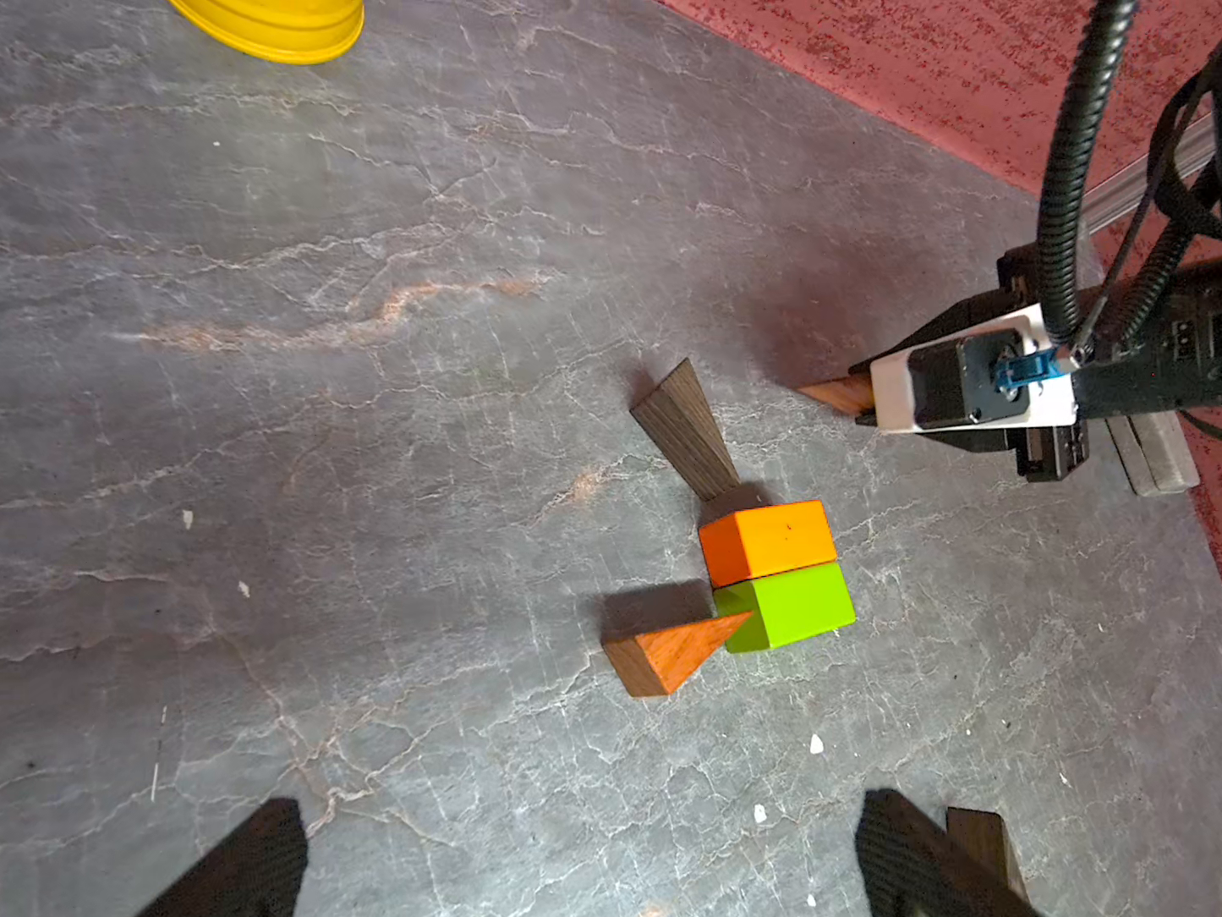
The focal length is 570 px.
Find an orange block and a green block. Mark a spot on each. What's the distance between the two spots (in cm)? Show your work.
Orange block: at (766, 540), depth ≈ 27.1 cm
Green block: at (800, 603), depth ≈ 26.9 cm
Offset in the image plane ≈ 3.2 cm
Depth offset = 27.1 − 26.9 = 0.2 cm
Straight-line distance = √(offset in the image plane² + depth offset²) = √(3.2² + 0.2²) = 3.2 cm
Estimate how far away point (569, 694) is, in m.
0.237
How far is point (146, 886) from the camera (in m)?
0.164
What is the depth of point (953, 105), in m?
0.554
